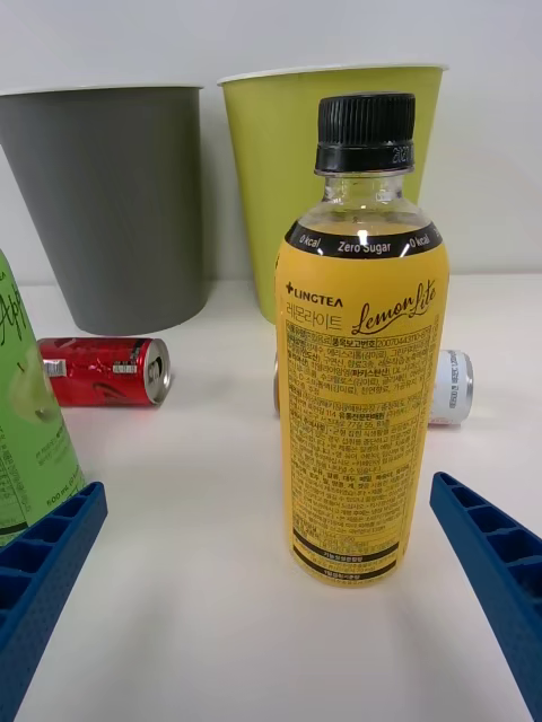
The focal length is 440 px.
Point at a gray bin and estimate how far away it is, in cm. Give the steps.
Position in the image: (119, 216)
Edges: (30, 215), (201, 208)
Size in the image = √((201 − 30)² + (215 − 208)²) = 171 px
True size ≈ 16.6 cm
Distance = focal length × true size / size in the image = 440 × 16.6 / 171 = 42.7 cm
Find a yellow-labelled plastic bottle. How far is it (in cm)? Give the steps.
Position in the image: (359, 372)
Edges: (277, 340), (439, 340)
Size in the image = 439 − 277 = 162 px
True size ≈ 5.9 cm
Distance = focal length × true size / size in the image = 440 × 5.9 / 162 = 16.0 cm
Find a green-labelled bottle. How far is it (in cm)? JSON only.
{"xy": [25, 416], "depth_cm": 21.2}
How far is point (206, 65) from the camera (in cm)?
46.7
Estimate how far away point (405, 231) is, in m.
0.136
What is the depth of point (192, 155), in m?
0.435
